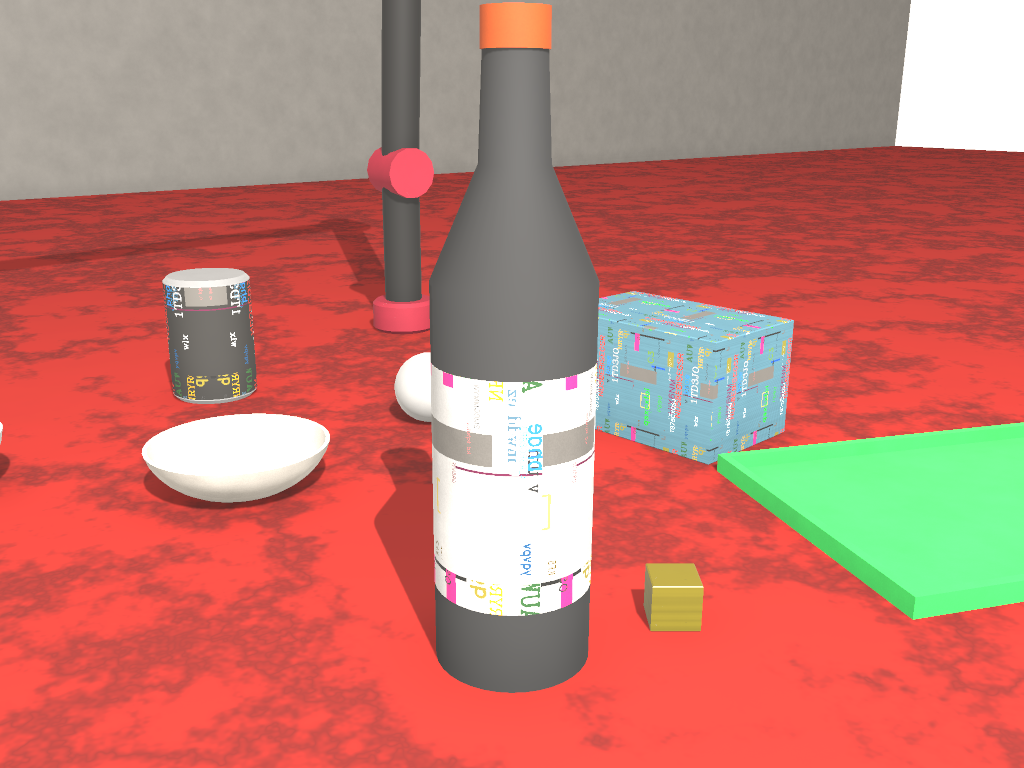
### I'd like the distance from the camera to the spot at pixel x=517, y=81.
40.4 centimetres

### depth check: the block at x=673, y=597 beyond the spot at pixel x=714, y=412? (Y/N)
N

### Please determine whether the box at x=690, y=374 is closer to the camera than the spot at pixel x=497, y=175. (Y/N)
N

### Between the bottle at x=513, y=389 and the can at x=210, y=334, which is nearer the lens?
the bottle

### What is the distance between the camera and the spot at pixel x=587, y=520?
45.8 centimetres

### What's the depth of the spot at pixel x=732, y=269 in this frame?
154.7 centimetres

